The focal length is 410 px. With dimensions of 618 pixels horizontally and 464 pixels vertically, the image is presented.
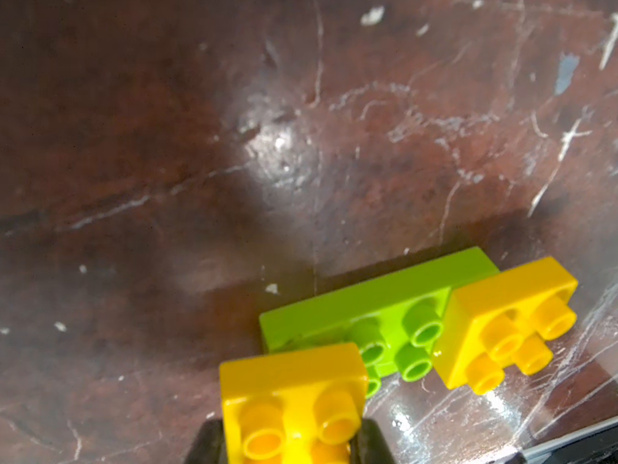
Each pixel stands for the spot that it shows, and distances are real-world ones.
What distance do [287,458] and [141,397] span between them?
0.134ft

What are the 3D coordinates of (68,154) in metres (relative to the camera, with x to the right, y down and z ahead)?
(-0.037, -0.011, 0.062)

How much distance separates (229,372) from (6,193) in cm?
5.3

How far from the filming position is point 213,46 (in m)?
0.060

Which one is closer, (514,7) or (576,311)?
(514,7)

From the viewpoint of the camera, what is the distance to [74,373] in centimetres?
9.2

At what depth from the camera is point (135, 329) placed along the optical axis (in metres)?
0.090

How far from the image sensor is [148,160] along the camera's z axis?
6.7 centimetres

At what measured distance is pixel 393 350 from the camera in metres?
0.112

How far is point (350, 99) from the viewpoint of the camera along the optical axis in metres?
0.074

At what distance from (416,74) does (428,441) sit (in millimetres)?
183

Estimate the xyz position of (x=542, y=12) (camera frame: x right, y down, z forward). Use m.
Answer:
(0.044, -0.039, 0.078)

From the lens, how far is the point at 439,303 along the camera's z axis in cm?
10.9

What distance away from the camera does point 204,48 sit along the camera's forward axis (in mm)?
60

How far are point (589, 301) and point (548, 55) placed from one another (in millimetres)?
123

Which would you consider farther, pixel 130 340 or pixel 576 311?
pixel 576 311

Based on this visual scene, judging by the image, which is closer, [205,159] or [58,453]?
[205,159]

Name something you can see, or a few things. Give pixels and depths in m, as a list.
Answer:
- yellow brick (293,409): 0.088 m
